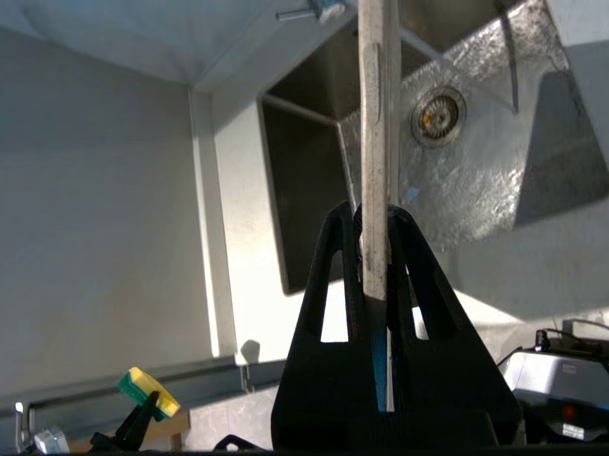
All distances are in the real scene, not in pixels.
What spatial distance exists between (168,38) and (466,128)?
1.910 ft

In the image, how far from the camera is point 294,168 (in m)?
0.840

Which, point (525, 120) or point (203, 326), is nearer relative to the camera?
point (525, 120)

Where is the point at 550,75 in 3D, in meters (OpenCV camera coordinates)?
(0.394, -0.246, 0.633)

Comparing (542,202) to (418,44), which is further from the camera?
(418,44)

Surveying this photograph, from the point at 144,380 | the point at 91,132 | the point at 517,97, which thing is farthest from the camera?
the point at 91,132

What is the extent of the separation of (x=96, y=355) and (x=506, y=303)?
2.002ft

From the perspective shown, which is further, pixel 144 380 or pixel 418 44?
pixel 418 44

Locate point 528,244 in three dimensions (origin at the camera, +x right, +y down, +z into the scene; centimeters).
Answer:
(24.4, 1.7, 43.3)

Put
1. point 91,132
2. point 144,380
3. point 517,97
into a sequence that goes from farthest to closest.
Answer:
point 91,132, point 517,97, point 144,380

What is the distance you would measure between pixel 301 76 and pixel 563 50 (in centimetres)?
46.5

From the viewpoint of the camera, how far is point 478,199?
2.314 ft

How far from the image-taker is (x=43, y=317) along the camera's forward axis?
2.089 ft

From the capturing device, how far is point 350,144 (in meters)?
0.939

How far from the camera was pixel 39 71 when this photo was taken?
74.7 cm

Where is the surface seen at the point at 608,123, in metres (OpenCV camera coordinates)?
(0.300, -0.104, 0.386)

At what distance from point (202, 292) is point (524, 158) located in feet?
2.078

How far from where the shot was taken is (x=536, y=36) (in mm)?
655

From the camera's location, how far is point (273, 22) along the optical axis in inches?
30.60

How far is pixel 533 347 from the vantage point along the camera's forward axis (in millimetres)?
415

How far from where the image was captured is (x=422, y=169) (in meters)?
0.803

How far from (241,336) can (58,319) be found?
0.298 meters

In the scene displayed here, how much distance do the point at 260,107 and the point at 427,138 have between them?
33.5 cm
